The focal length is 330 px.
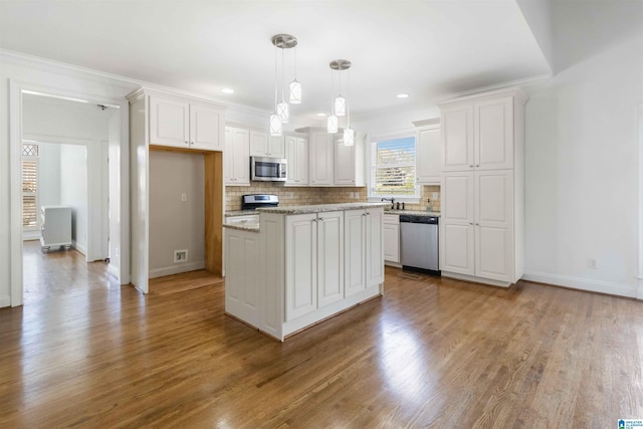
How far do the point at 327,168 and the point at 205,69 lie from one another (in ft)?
9.63

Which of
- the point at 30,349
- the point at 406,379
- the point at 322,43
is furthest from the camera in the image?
the point at 322,43

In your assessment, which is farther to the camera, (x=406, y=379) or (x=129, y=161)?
(x=129, y=161)

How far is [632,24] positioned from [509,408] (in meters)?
4.45

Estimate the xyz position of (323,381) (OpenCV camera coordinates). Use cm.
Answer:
(1, 108, 216)

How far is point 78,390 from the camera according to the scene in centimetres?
206

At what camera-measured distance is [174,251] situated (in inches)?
198

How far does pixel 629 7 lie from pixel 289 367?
17.2ft

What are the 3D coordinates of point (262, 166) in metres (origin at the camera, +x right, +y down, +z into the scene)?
(-0.96, -0.79, 5.48)

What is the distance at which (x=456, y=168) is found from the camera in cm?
452

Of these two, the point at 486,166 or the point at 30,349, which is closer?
the point at 30,349

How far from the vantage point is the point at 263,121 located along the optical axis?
595 centimetres

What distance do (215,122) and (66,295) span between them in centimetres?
280

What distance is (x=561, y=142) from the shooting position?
4.17 m

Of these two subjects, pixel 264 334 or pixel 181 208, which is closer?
pixel 264 334

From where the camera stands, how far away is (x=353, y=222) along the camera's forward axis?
339cm

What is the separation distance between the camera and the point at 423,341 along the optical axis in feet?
8.98

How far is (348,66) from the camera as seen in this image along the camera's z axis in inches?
149

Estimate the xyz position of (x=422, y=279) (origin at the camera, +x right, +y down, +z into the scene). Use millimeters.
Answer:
(1409, 912, 4668)

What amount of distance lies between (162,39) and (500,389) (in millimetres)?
3902

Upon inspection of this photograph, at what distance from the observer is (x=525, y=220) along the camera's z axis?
4473mm

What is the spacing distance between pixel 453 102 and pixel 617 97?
68.8 inches

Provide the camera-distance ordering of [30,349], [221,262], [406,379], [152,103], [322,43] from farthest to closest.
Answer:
[221,262] → [152,103] → [322,43] → [30,349] → [406,379]
